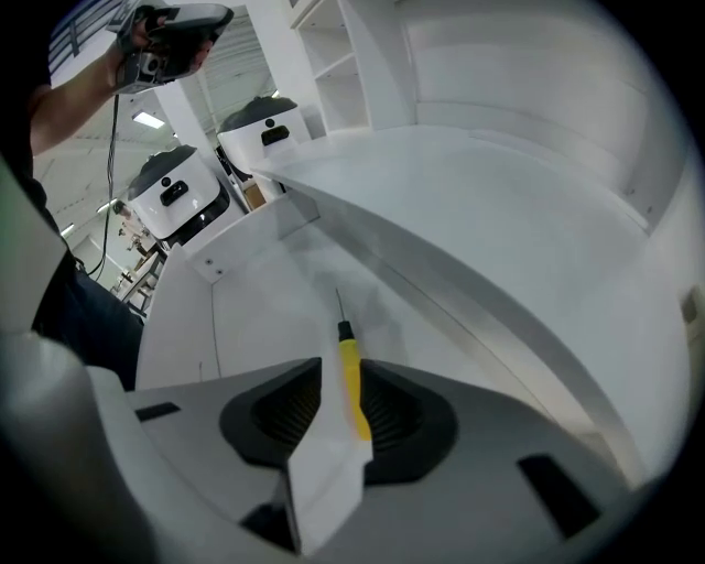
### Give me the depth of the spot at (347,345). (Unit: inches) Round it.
around 7 inches

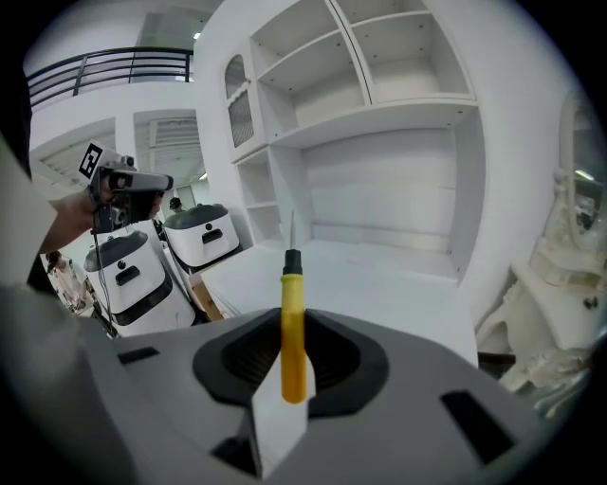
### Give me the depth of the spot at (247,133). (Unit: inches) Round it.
around 22 inches

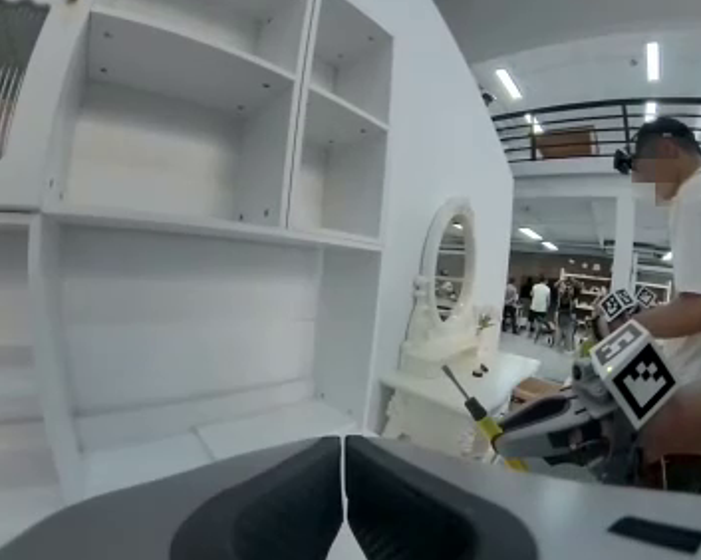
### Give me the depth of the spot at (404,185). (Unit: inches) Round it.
around 48 inches

